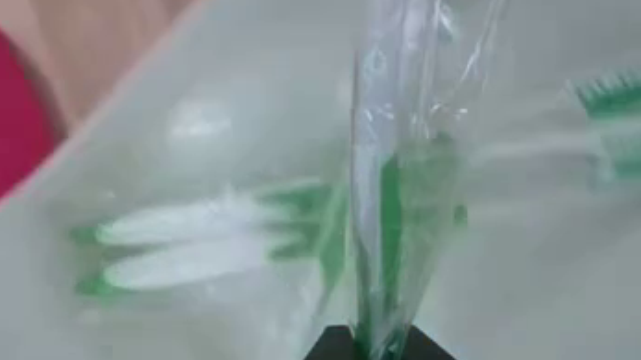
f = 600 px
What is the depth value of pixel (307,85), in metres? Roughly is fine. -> about 0.19 metres
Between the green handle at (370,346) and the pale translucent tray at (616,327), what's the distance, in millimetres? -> about 144 millimetres
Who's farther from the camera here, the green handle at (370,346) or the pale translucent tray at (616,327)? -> the pale translucent tray
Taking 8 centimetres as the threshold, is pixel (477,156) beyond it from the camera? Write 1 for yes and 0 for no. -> 1
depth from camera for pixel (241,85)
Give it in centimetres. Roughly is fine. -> about 19 centimetres
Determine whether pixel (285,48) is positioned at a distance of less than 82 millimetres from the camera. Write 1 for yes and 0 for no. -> 0
